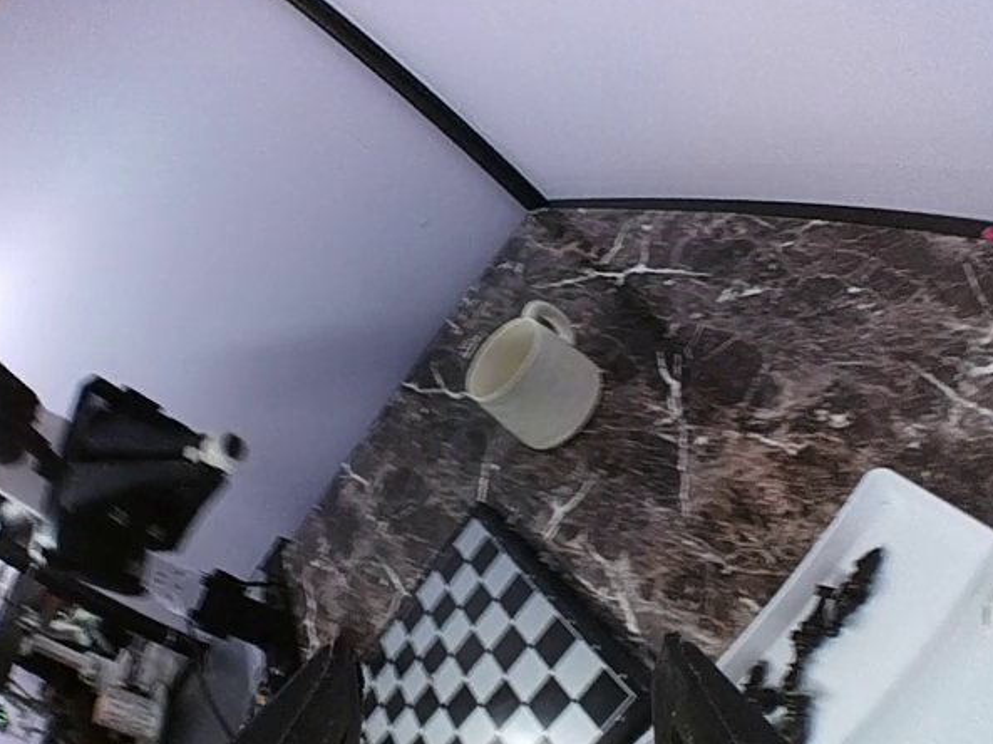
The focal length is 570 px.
[INFO] the cream mug from gripper fingertips: 394 millimeters.
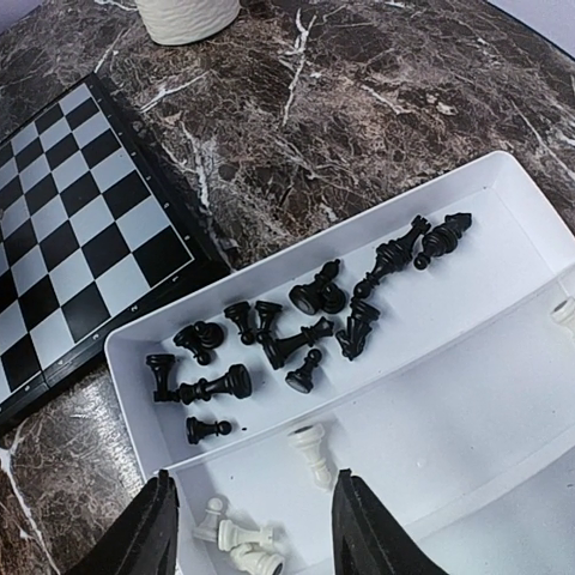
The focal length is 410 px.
[INFO] the board at (71,238) from gripper fingertips: 244 millimeters.
